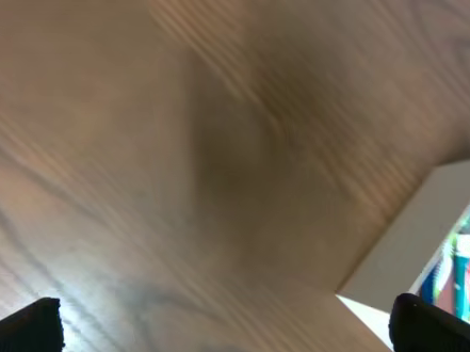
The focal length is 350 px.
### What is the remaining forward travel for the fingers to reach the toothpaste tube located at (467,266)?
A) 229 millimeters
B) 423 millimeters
A) 229 millimeters

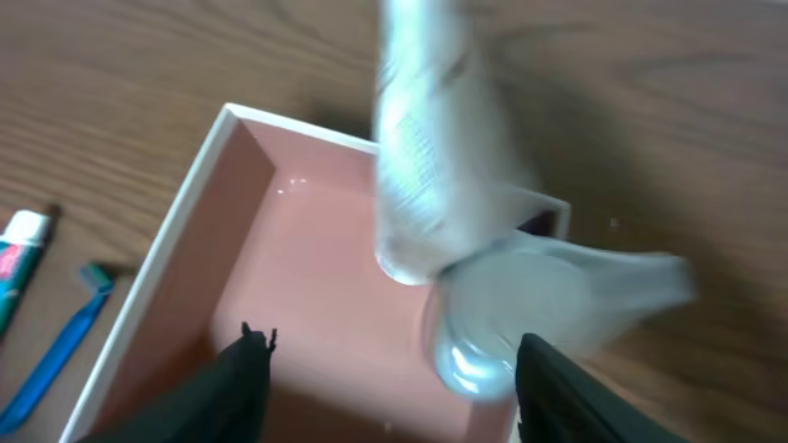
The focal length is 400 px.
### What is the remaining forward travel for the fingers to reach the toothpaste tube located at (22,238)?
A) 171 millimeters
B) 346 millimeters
A) 171 millimeters

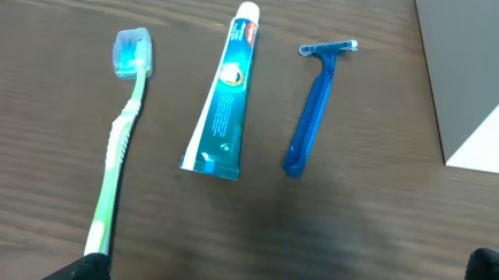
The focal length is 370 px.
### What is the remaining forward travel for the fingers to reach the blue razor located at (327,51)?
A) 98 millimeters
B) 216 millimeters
B) 216 millimeters

